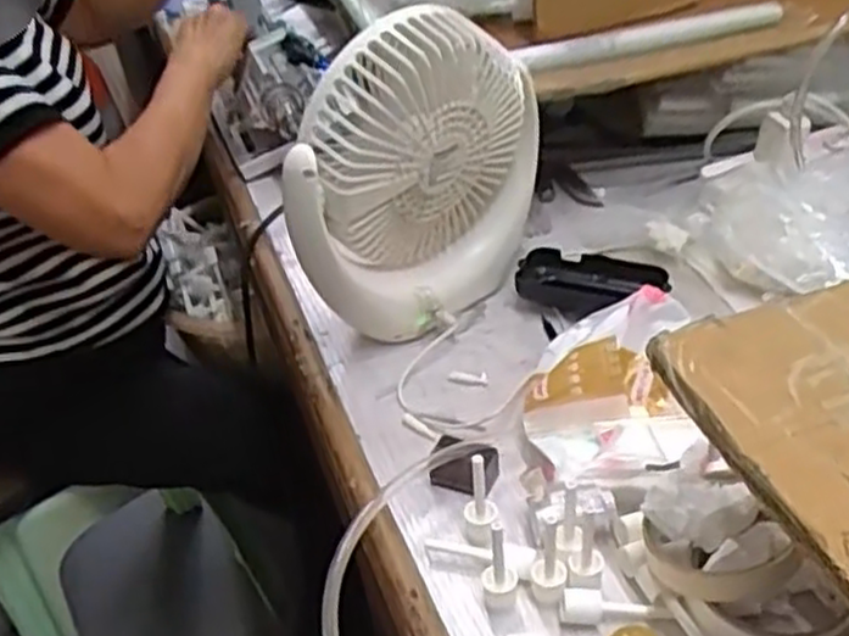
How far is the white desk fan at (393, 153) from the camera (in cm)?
62.9
